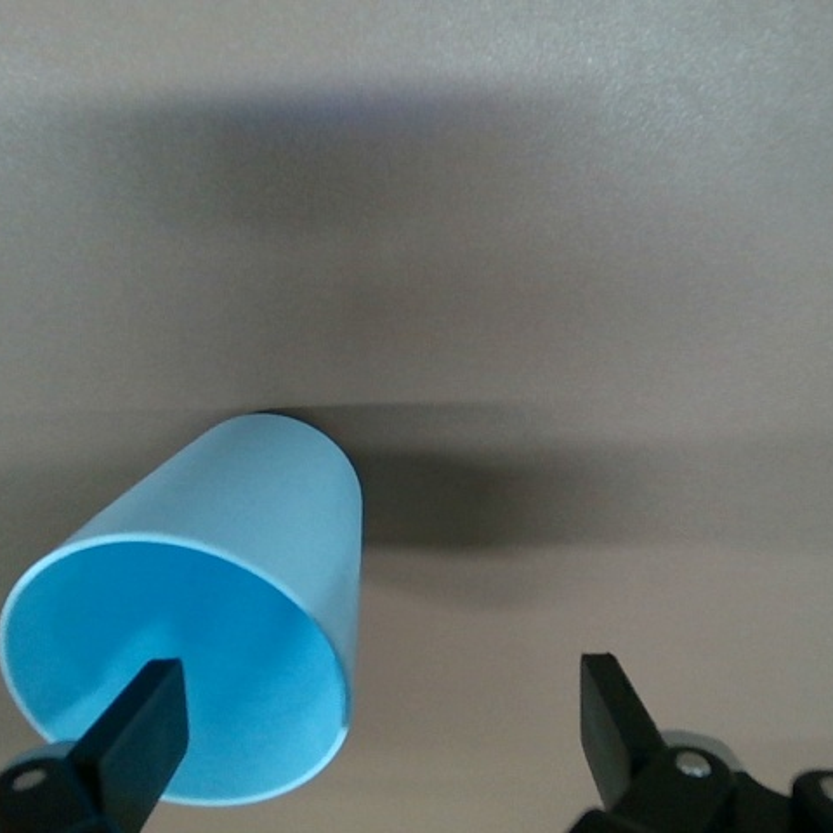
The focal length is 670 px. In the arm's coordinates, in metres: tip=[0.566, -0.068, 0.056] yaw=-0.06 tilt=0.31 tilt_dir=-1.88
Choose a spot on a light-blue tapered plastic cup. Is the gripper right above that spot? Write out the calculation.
Light-blue tapered plastic cup: pixel (273, 538)
Spot straight below the gripper: (409, 521)
Error right in the image ≈ -0.022 m
Error up in the image ≈ 0.039 m (measured parallel to the ground, though from here the point appears below the landing spot)
Image right, in the arm's axes = (cos(yaw), sin(yaw)) = (cos(-0.06), sin(-0.06)) = (0.998, -0.060)
Image up, in the arm's axes = (-sin(yaw), cos(yaw)) = (0.060, 0.998)
Move = error right · image right + error up · image up = -0.022 · (0.998, -0.060) + 0.039 · (0.060, 0.998) = (-0.020, 0.040) m
New position = tip + move = (0.566, -0.068) + (-0.020, 0.040) = (0.546, -0.028) m
Distance to move = √((-0.020)² + 0.040²) = 0.045 m
Lined up (within 0.02 m)? 0.045 ≥ 0.02, so no
